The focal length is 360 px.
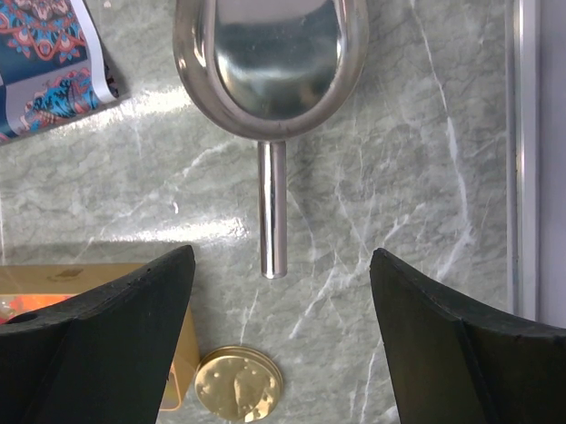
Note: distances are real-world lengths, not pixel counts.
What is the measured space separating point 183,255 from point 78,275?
21.3 centimetres

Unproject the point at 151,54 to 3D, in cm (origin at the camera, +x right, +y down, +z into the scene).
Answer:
(-9.6, -11.5, 26.0)

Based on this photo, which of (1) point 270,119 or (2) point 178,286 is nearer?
(2) point 178,286

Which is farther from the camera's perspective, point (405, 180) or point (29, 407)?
point (405, 180)

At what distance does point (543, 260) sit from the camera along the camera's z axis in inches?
11.29

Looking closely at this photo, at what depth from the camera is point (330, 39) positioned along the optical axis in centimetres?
24.4

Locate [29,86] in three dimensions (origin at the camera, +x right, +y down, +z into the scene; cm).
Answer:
(-18.8, -9.3, 26.8)

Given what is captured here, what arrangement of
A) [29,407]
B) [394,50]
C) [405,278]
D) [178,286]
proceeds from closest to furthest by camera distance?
[29,407]
[405,278]
[178,286]
[394,50]

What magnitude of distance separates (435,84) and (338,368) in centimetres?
25.9

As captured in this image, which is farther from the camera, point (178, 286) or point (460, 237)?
point (460, 237)

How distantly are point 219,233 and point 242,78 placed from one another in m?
0.125

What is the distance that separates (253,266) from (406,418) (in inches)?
8.60

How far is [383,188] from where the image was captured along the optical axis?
0.276 meters

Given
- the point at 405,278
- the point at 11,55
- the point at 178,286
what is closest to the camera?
the point at 405,278

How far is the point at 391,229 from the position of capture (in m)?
0.286

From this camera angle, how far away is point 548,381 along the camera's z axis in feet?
0.158

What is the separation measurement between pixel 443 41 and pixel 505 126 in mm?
76

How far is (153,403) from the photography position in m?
0.111

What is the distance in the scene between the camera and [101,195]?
30.1cm

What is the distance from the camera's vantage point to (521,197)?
0.882ft

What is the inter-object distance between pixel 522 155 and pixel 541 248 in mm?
83

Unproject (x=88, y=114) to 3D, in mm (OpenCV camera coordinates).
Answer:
(-151, -75, 279)

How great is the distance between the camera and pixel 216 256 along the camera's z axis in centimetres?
30.9
